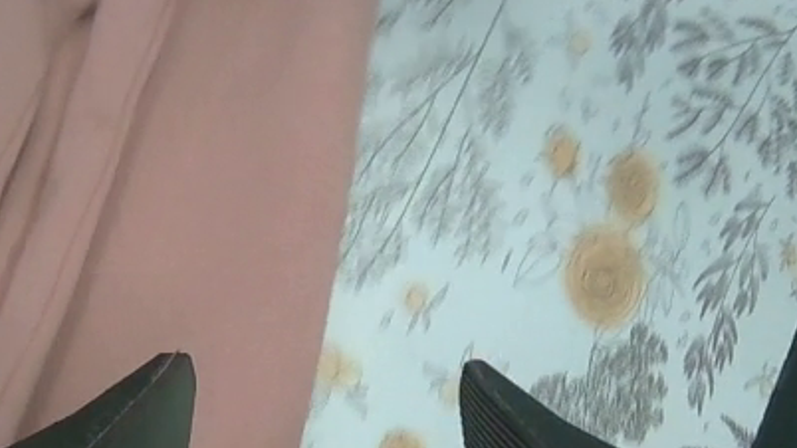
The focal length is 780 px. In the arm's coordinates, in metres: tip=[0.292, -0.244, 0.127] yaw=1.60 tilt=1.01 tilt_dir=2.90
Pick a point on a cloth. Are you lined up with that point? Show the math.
Cloth: at (36, 46)
Going straight down, the gripper lands at: (185, 359)
Error right in the image ≈ -0.049 m
Error up in the image ≈ 0.095 m
Image right, in the arm's axes = (cos(yaw), sin(yaw)) = (cos(1.60), sin(1.60)) = (-0.029, 1.000)
Image up, in the arm's axes = (-sin(yaw), cos(yaw)) = (-1.000, -0.029)
Move = error right × image right + error up × image up = -0.049 × (-0.029, 1.000) + 0.095 × (-1.000, -0.029) = (-0.094, -0.052) m
Goal = tip + move = (0.292, -0.244) + (-0.094, -0.052) = (0.198, -0.296) m
Length of the move = √((-0.094)² + (-0.052)²) = 0.107 m
Lined up (within 0.02 m)? 0.107 ≥ 0.02, so no
